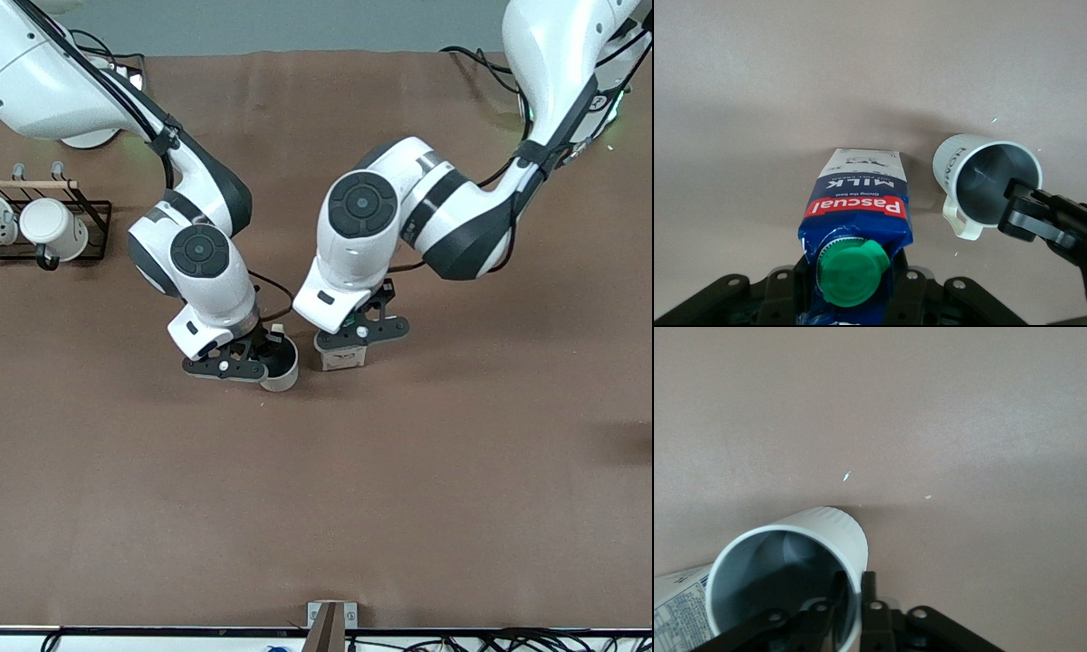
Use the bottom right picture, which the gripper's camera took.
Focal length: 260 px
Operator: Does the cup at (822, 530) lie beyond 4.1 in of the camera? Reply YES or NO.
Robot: YES
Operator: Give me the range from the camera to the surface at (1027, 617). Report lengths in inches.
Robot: Around 8.7 in
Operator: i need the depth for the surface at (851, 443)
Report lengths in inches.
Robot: Around 8.6 in
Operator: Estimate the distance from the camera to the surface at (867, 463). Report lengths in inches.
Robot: Around 8.6 in
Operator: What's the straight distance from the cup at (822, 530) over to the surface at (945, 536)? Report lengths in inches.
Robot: Around 4.6 in
